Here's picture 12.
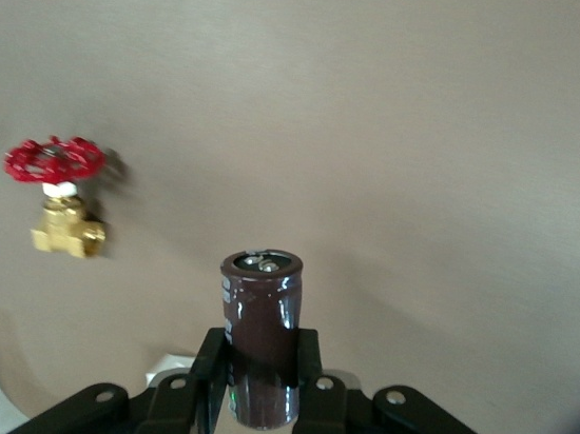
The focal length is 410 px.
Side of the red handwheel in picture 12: left.
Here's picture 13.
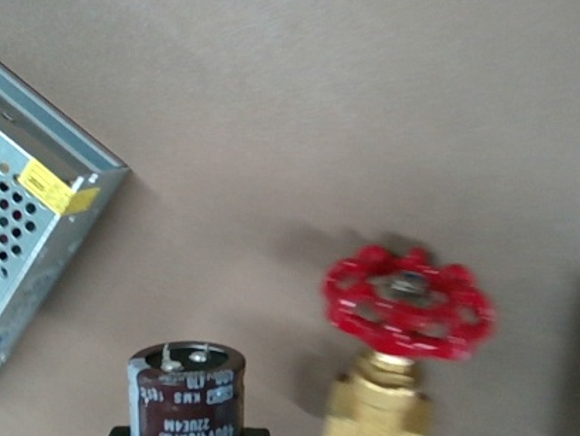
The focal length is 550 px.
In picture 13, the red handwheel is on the right.
